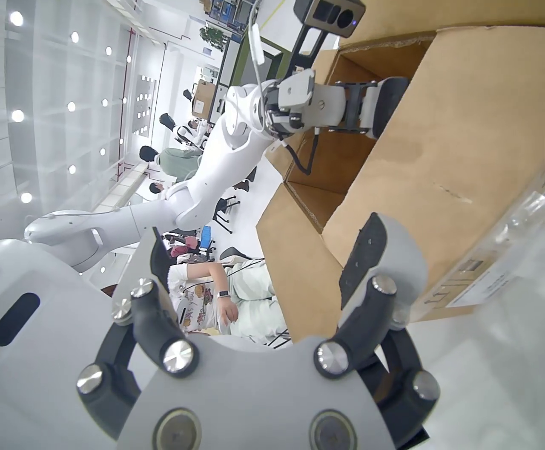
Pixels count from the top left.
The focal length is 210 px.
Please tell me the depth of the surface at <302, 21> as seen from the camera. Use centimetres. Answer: 18.8 cm.
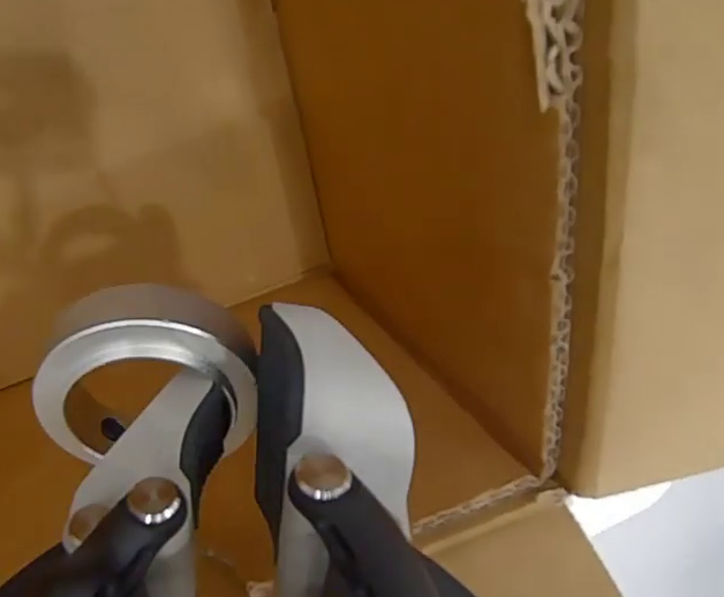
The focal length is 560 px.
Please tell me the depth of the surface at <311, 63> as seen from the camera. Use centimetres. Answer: 20.4 cm.
